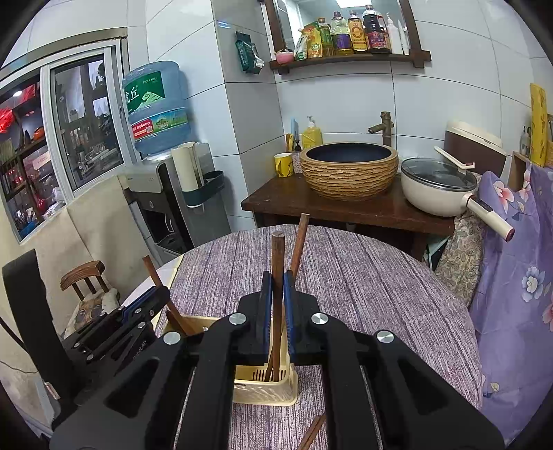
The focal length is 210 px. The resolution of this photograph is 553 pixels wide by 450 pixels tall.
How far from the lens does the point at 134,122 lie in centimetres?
61.9

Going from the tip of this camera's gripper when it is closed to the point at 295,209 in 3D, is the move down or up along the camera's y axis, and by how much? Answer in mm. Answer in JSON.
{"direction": "up", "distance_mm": 83}

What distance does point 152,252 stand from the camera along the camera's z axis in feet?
3.18

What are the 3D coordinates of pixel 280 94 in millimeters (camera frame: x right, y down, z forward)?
(19, -658, 947)

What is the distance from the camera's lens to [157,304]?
0.506 ft

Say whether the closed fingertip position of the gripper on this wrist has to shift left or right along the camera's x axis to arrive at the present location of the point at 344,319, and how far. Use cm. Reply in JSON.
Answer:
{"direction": "right", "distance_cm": 11.6}

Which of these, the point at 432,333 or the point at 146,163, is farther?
the point at 146,163

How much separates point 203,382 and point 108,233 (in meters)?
1.02

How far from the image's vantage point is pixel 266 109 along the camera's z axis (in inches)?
35.08

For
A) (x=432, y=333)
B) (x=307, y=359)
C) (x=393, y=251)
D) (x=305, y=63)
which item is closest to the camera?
(x=307, y=359)

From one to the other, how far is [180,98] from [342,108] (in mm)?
714

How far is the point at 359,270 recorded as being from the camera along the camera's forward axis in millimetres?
421

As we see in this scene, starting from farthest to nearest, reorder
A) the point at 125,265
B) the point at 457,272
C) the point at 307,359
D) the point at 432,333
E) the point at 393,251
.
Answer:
the point at 125,265
the point at 457,272
the point at 393,251
the point at 432,333
the point at 307,359

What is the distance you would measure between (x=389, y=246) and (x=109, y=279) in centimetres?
110.6

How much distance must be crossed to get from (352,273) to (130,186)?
93.0cm

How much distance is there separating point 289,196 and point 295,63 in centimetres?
62.0

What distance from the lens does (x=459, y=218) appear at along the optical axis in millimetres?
478

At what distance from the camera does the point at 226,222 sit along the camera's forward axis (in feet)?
3.35

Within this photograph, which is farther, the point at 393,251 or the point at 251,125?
the point at 251,125

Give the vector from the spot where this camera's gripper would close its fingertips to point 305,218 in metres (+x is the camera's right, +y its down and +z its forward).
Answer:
(0.022, -0.040, 0.043)

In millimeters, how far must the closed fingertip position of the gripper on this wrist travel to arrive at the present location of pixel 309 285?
305

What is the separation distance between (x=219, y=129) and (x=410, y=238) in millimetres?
813

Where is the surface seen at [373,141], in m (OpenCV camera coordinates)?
(0.452, -0.384, 0.871)

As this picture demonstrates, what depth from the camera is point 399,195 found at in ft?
2.19

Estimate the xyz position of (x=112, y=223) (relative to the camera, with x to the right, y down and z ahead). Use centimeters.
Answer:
(-75.0, 0.1, 75.9)

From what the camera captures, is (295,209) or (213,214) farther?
(213,214)

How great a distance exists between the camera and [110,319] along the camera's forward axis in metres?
0.14
